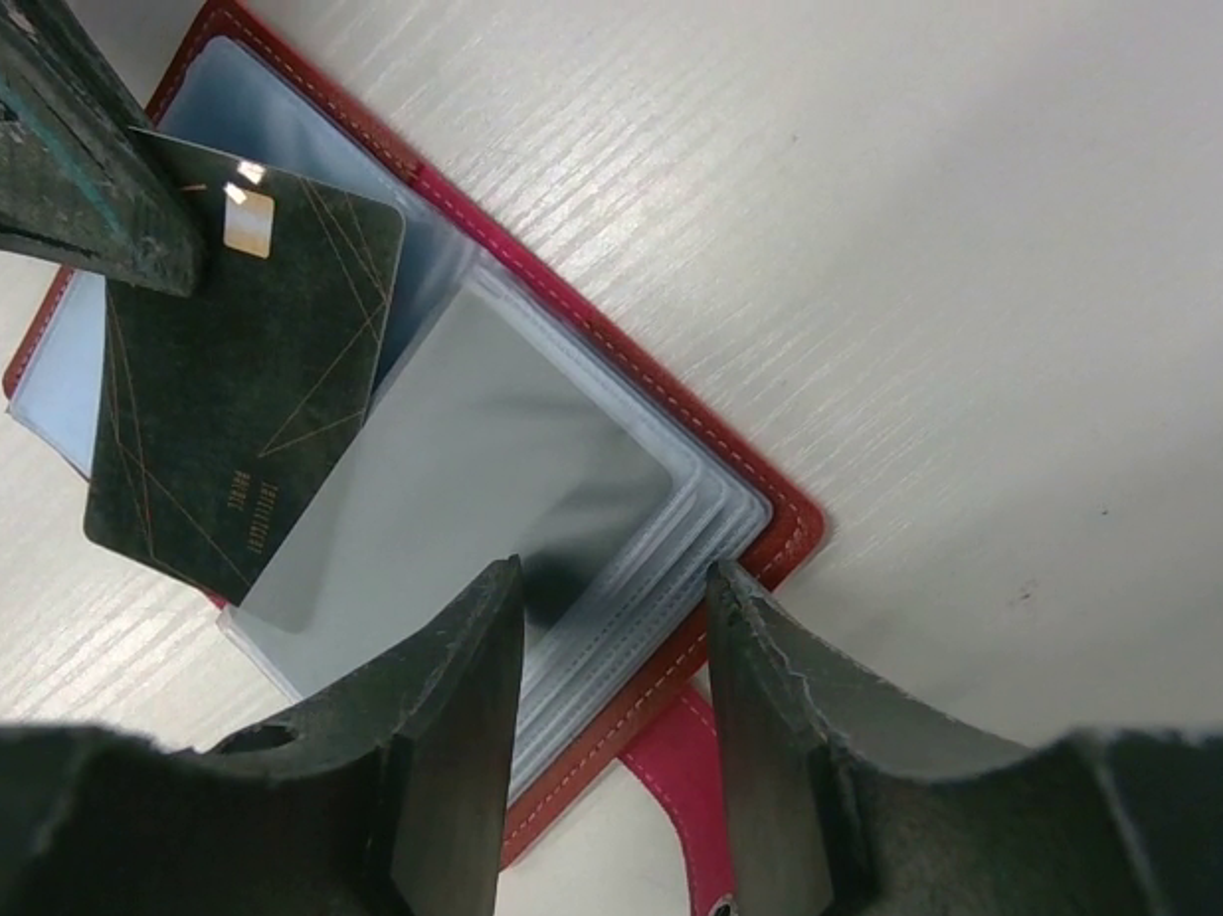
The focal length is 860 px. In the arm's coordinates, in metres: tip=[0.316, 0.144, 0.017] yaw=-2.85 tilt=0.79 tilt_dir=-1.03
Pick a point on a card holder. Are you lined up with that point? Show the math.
Card holder: pixel (477, 256)
Spot straight below the gripper: (613, 574)
Gap right in the image ≈ -0.028 m
Gap up in the image ≈ 0.055 m
Image right, in the arm's axes = (cos(yaw), sin(yaw)) = (cos(-2.85), sin(-2.85)) = (-0.958, -0.287)
Image up, in the arm's axes = (-sin(yaw), cos(yaw)) = (0.287, -0.958)
Move = gap right × image right + gap up × image up = -0.028 × (-0.958, -0.287) + 0.055 × (0.287, -0.958) = (0.043, -0.045) m
Goal = tip + move = (0.316, 0.144) + (0.043, -0.045) = (0.359, 0.099) m
Length of the move = √(0.043² + (-0.045)²) = 0.062 m
Lined up (within 0.02 m)? 0.062 ≥ 0.02, so no
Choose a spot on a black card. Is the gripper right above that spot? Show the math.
Black card: pixel (240, 365)
Spot straight below the gripper: (613, 574)
Gap right in the image ≈ -0.072 m
Gap up in the image ≈ 0.036 m
Image right, in the arm's axes = (cos(yaw), sin(yaw)) = (cos(-2.85), sin(-2.85)) = (-0.958, -0.287)
Image up, in the arm's axes = (-sin(yaw), cos(yaw)) = (0.287, -0.958)
Move = gap right × image right + gap up × image up = -0.072 × (-0.958, -0.287) + 0.036 × (0.287, -0.958) = (0.079, -0.014) m
Goal = tip + move = (0.316, 0.144) + (0.079, -0.014) = (0.395, 0.130) m
Length of the move = √(0.079² + (-0.014)²) = 0.080 m
Lined up (within 0.02 m)? 0.080 ≥ 0.02, so no
